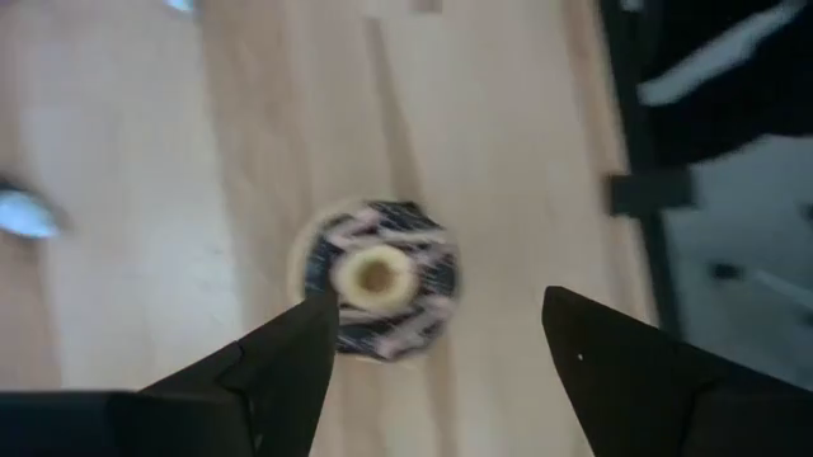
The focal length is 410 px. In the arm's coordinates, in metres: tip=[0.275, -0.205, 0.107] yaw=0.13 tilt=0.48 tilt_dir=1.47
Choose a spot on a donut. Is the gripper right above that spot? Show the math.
Donut: pixel (374, 253)
Where the gripper would land: (408, 294)
Gap right in the picture ≈ -0.017 m
Gap up in the picture ≈ 0.019 m
Picture right, in the arm's axes = (cos(yaw), sin(yaw)) = (cos(0.13), sin(0.13)) = (0.992, 0.130)
Picture up, in the arm's axes = (-sin(yaw), cos(yaw)) = (-0.130, 0.992)
Move = gap right · picture right + gap up · picture up = -0.017 · (0.992, 0.130) + 0.019 · (-0.130, 0.992) = (-0.019, 0.017) m
Target = tip + move = (0.275, -0.205) + (-0.019, 0.017) = (0.256, -0.188) m
Distance to move = √((-0.019)² + 0.017²) = 0.025 m
Lined up (within 0.02 m)? 0.025 ≥ 0.02, so no
